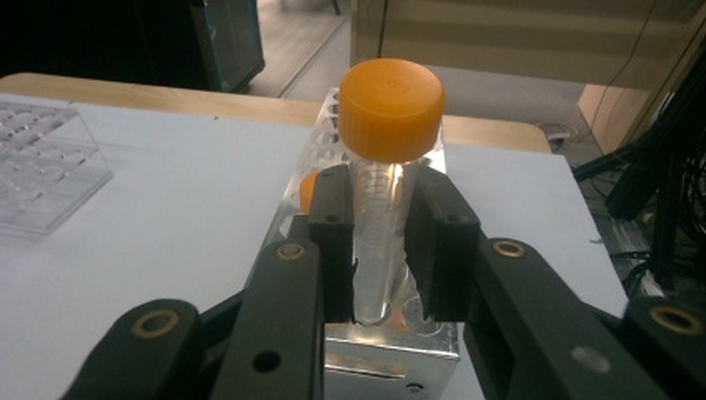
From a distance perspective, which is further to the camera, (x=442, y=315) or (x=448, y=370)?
(x=448, y=370)

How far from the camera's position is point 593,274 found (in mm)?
275

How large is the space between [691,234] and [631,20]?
28.06 inches

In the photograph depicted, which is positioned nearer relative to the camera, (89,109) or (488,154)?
(488,154)

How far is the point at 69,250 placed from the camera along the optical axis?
0.922 feet

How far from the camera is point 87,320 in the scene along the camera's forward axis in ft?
0.778

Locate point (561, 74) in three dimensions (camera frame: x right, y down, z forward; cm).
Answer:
(78.6, -47.1, 134.9)

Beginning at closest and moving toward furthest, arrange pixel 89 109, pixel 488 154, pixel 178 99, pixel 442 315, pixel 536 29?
pixel 442 315 → pixel 488 154 → pixel 89 109 → pixel 178 99 → pixel 536 29

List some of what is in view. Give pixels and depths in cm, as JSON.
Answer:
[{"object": "orange cap", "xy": [392, 109], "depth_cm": 6.0}, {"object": "metal rack", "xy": [392, 357], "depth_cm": 15.7}]

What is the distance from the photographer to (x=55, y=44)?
3.633 feet

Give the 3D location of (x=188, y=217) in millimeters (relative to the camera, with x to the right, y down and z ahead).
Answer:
(-140, 15, 310)

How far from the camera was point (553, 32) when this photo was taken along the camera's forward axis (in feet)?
4.169

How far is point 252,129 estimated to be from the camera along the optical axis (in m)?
0.418

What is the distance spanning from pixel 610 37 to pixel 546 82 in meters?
1.031

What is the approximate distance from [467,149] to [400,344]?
291 millimetres

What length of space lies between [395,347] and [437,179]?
3.57 inches

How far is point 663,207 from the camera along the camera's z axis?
111.0cm

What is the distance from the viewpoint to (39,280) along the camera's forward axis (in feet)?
0.853
